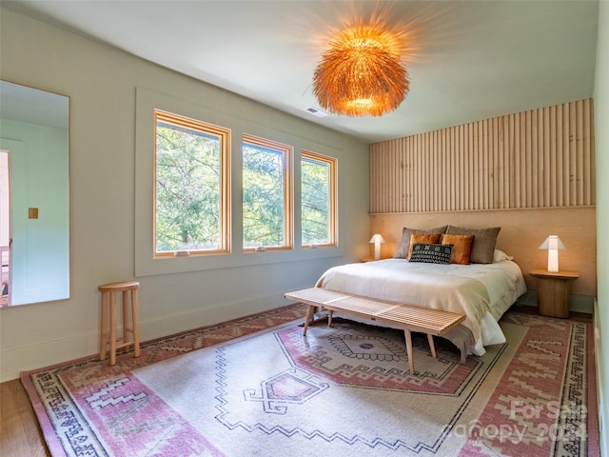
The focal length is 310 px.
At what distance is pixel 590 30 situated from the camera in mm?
2297

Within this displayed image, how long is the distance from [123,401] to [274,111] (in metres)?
3.33

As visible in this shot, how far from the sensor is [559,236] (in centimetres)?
383

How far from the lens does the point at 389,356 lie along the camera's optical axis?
97.0 inches

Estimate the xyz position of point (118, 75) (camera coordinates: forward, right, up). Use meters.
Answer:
(2.64, -1.59, 1.31)

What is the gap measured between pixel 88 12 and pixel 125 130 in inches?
33.4

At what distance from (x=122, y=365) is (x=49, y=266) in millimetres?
929

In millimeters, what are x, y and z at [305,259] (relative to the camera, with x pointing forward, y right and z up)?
(4344, 20, -435)

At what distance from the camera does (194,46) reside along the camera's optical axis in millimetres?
2535

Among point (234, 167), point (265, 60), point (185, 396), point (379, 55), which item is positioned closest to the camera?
point (185, 396)

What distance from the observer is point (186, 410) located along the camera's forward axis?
1.76 meters

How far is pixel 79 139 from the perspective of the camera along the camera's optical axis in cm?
244

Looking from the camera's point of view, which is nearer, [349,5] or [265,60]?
[349,5]

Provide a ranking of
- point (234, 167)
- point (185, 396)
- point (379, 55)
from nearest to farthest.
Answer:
point (185, 396) → point (379, 55) → point (234, 167)

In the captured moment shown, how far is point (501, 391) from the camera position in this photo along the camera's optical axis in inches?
76.3

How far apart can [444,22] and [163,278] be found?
3139mm

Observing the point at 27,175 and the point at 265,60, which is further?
the point at 265,60

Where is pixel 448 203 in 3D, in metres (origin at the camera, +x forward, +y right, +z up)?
(4.71, 2.20, 0.39)

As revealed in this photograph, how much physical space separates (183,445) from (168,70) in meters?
3.04

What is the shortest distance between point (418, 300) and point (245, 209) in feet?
7.02

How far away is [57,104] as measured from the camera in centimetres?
236

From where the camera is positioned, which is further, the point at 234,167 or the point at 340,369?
the point at 234,167

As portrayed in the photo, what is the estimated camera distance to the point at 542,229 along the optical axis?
3943mm
